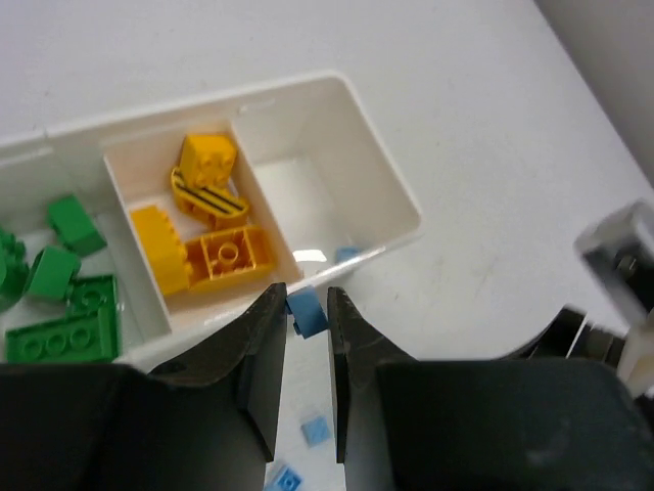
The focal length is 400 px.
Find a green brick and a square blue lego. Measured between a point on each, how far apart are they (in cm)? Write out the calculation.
Green brick: at (72, 222), depth ≈ 26.5 cm
Square blue lego: at (317, 432), depth ≈ 29.3 cm
Difference across the image ≈ 22.3 cm
Depth difference = 29.3 − 26.5 = 2.8 cm
Straight-line distance = √(difference across the image² + depth difference²) = √(22.3² + 2.8²) = 22.5 cm
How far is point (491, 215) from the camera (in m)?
0.414
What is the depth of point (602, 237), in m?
0.146
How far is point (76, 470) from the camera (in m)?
0.029
